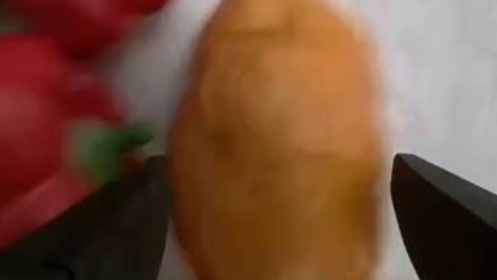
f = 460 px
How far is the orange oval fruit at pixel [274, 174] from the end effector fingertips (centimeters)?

0.2 cm

